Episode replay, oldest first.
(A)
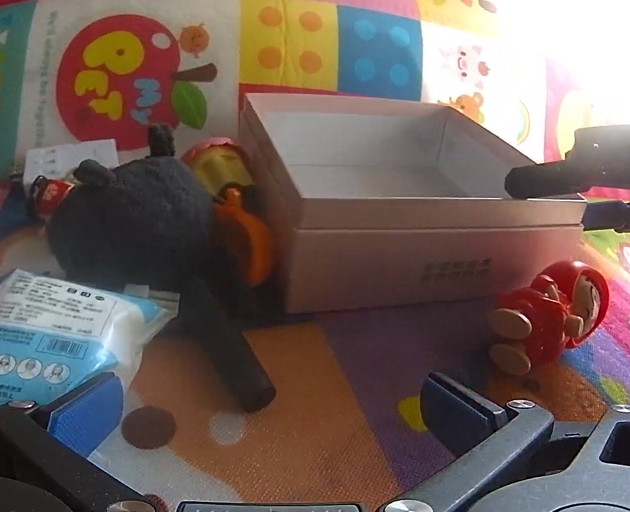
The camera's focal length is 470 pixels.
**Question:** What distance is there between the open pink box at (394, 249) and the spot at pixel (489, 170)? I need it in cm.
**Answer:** 17.9

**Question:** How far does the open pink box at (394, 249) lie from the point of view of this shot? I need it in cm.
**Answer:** 25.0

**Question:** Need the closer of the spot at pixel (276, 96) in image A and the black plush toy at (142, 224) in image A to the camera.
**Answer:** black plush toy at (142, 224) in image A

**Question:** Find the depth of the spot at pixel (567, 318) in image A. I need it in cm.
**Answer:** 22.6

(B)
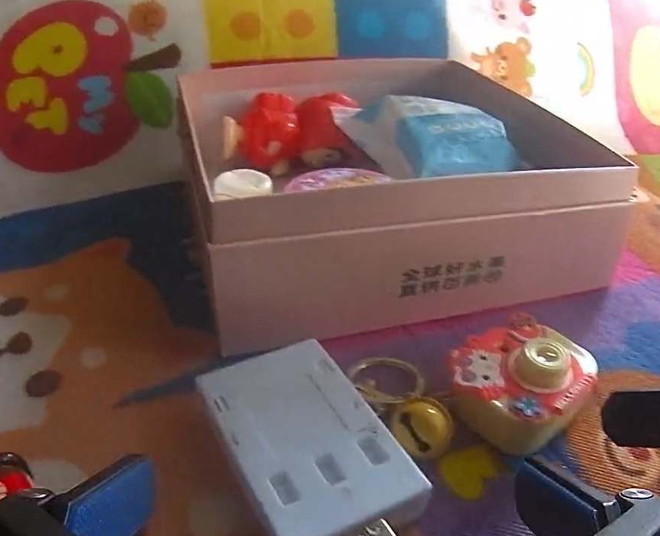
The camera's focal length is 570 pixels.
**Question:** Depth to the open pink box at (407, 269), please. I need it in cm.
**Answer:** 22.5

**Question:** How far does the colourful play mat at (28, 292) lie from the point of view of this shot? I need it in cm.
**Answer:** 26.3

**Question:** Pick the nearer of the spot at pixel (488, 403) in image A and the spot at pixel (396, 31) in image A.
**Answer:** spot at pixel (488, 403) in image A

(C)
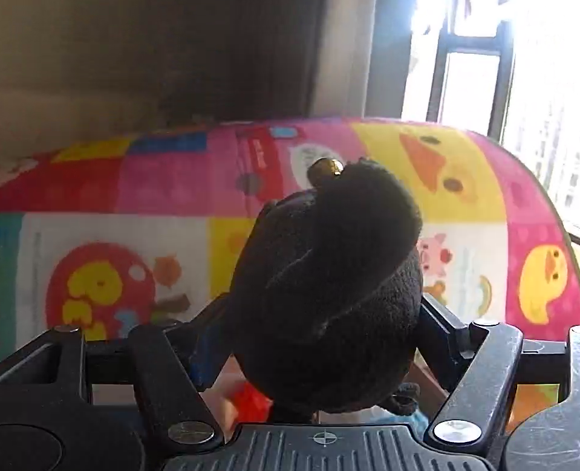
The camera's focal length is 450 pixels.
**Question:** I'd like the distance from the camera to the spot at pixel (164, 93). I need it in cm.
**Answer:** 117.6

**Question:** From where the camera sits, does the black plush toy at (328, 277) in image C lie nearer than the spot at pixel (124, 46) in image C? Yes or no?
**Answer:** yes

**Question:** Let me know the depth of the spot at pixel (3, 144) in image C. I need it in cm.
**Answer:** 86.1

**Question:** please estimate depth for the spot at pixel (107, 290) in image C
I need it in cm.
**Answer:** 41.7

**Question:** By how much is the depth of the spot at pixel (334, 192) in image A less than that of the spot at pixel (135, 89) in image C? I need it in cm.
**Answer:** 76.2

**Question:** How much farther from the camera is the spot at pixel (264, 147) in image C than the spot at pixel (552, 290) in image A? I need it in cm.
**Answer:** 29.7

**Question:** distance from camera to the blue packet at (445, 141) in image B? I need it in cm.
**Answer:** 28.3

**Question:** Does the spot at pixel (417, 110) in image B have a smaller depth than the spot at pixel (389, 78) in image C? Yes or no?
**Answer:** yes

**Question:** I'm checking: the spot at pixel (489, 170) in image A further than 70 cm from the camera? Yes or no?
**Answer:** no

